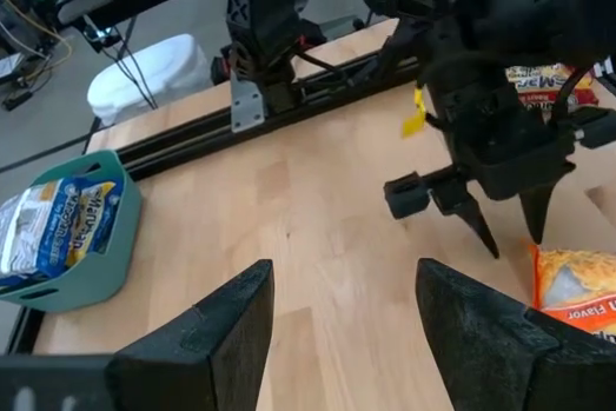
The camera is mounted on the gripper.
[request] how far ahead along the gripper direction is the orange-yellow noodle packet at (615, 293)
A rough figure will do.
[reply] 14 cm
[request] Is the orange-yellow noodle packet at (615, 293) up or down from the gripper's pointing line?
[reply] down
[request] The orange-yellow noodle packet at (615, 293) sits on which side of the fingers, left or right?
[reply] right
